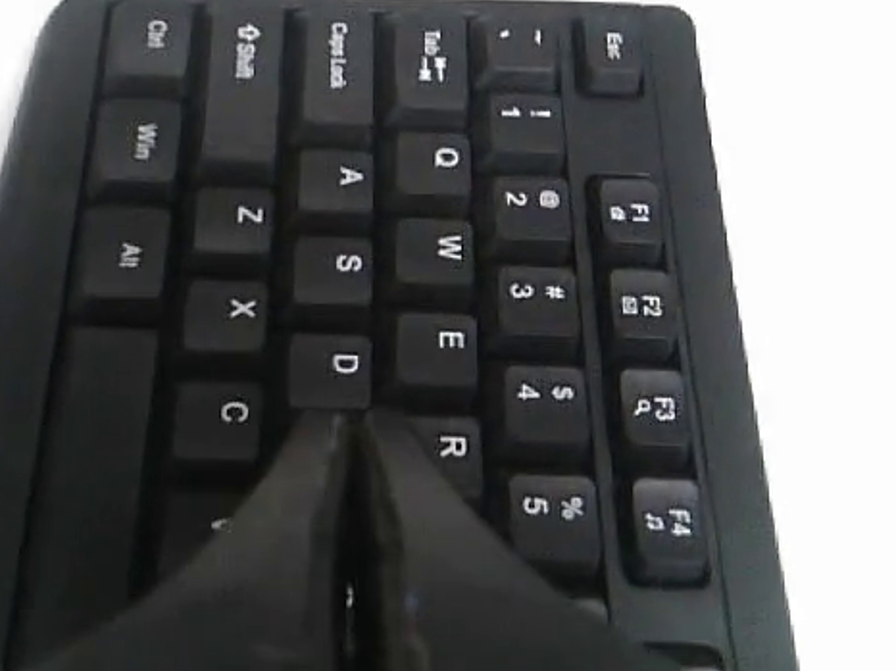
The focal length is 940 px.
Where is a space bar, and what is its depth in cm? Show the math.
Pixel: (87, 485)
Edges: (35, 493), (138, 508)
Apparent size = √((138 − 35)² + (508 − 493)²) = 104 px
Real size ≈ 1.8 cm
Distance = focal length × real size ÷ apparent size = 940 × 1.8 ÷ 104 = 16.3 cm
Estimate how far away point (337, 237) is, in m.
0.18
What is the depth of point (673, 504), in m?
0.16
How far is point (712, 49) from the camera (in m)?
0.22
